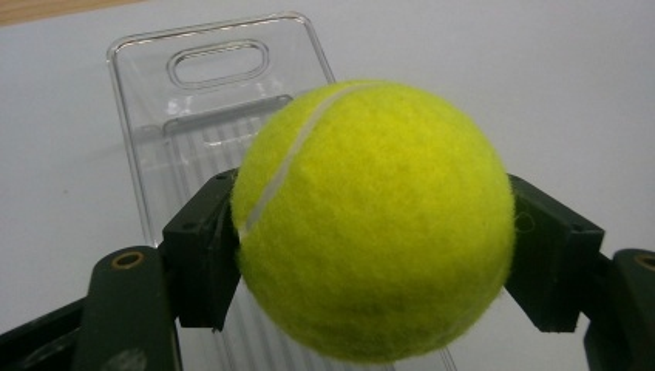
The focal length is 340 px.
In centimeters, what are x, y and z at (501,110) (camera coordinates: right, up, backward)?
(14.5, 6.1, -27.4)

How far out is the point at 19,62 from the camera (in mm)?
230

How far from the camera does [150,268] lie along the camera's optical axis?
6.7cm

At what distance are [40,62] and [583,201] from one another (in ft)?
1.349

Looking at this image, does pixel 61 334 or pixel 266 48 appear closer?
pixel 61 334

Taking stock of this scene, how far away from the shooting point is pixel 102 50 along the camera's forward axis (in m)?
0.242

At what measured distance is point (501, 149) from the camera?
0.262 meters

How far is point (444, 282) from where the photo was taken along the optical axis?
0.206 feet

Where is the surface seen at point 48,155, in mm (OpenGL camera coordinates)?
(-178, 19, -213)

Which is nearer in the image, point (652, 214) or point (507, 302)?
point (507, 302)

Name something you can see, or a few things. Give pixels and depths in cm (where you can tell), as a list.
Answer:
- clear plastic tray (184, 132)
- yellow tennis ball (376, 221): 6.2 cm

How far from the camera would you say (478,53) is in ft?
0.954

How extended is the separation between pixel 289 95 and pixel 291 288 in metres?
0.201

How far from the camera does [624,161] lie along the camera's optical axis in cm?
27.5

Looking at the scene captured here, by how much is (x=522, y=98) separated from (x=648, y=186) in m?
0.122

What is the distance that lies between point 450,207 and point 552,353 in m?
0.222

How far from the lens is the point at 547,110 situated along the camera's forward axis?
0.281 meters

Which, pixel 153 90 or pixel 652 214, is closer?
pixel 153 90
